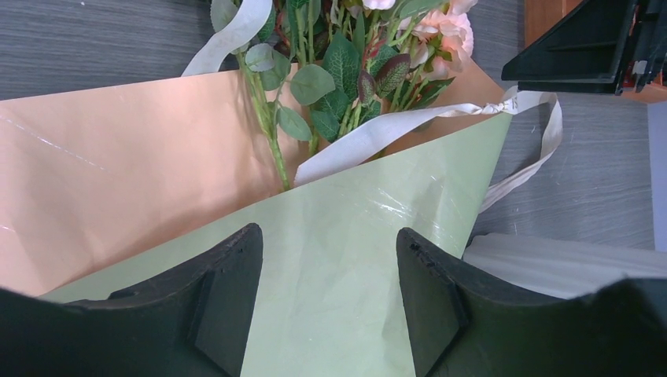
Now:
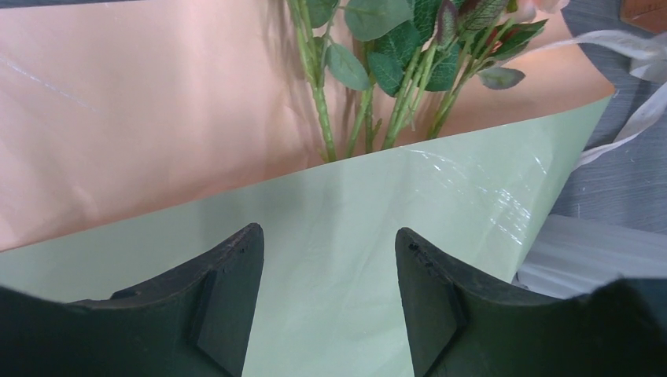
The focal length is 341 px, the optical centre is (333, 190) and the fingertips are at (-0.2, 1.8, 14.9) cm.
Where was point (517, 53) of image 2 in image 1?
[431, 103]
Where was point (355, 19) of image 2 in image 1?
[297, 89]
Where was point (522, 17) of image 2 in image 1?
[439, 75]
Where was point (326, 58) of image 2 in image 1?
[277, 117]
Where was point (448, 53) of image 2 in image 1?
[372, 108]
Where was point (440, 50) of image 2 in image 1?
[365, 106]
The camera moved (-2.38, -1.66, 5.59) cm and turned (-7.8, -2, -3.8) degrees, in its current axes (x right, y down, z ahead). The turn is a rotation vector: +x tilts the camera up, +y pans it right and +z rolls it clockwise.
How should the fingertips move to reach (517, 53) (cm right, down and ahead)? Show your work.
Match in image 1: (431, 103)
Lens distortion: small
Without the rotation = (431, 103) rotated by (7.8, 2, 3.8) degrees = (456, 58)
Parallax in x = 456 − 517 = -61 px
Pixels from centre = 456 − 333 = 123 px
Depth = (focal length × move right − pixels from centre × move ahead) ÷ parallax = (341 × (-2.38) − 123 × 5.59) ÷ (-61) = (-811.58 − 687.57) ÷ (-61) = -1499.15 ÷ (-61) = 24.6 cm
Right of the camera ≈ 13.4 cm
Down from the camera ≈ -10.1 cm
Offset = (right, down, depth) − fingertips = (13.4, -10.1, 24.6) − (-0.2, 1.8, 14.9) = (13.6, -11.9, 9.7) cm
Would closing now pinch that exact spot? no
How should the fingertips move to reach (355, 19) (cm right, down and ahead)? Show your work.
Match in image 1: (297, 89)
Lens distortion: small
Without the rotation = (297, 89) rotated by (7.8, 2, 3.8) degrees = (316, 35)
Parallax in x = 316 − 355 = -39 px
Pixels from centre = 316 − 333 = -17 px
Depth = (focal length × move right − pixels from centre × move ahead) ÷ parallax = (341 × (-2.38) − (-17) × 5.59) ÷ (-39) = (-811.58 − (-95.03)) ÷ (-39) = -716.55 ÷ (-39) = 18.4 cm
Right of the camera = (x − centre x) × depth ÷ focal length = (355 − 333) × 18.4 ÷ 341 = 1.2 cm
Down from the camera = (y − centre y) × depth ÷ focal length = (19 − 190) × 18.4 ÷ 341 = -9.2 cm
Offset = (right, down, depth) − fingertips = (1.2, -9.2, 18.4) − (-0.2, 1.8, 14.9) = (1.4, -11.0, 3.5) cm
Would closing now pinch that exact spot? no
